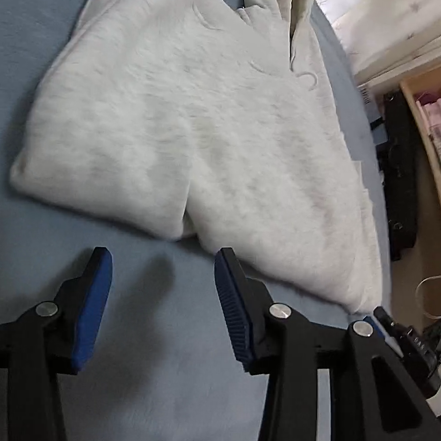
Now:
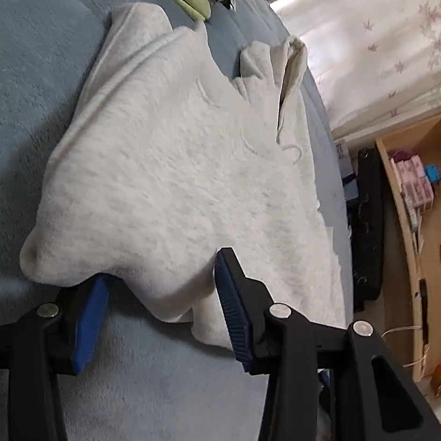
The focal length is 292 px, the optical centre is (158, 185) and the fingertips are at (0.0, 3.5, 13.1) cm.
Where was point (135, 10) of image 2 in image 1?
out of view
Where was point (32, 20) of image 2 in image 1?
out of view
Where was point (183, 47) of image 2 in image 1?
out of view
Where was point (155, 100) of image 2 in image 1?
[134, 23]
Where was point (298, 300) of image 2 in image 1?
[320, 213]
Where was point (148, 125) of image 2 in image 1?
[125, 46]
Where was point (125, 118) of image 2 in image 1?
[102, 42]
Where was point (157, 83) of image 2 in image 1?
[136, 8]
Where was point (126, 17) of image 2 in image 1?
out of view
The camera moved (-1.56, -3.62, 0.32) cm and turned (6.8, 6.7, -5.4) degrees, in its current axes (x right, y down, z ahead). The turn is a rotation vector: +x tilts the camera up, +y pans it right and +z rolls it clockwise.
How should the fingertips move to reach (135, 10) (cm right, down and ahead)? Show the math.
Match in image 1: out of view, so can't triangulate
Depth ≈ 20.0 cm
Right of the camera ≈ -1.9 cm
Down from the camera ≈ -13.8 cm
From the fingertips = (right, down, depth) − fingertips = (-1.9, -13.8, 20.0) − (0.0, 3.5, 13.1) = (-1.9, -17.3, 6.9) cm
Is that point where the fingertips would close? no
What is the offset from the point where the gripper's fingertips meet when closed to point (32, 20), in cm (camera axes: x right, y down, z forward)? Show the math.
Match in image 1: out of view, so can't triangulate
Depth ≈ 14.3 cm
Right of the camera ≈ -7.6 cm
Down from the camera ≈ -9.9 cm
From the fingertips = (right, down, depth) − fingertips = (-7.6, -9.9, 14.3) − (0.0, 3.5, 13.1) = (-7.6, -13.4, 1.2) cm
Is that point where the fingertips would close? no
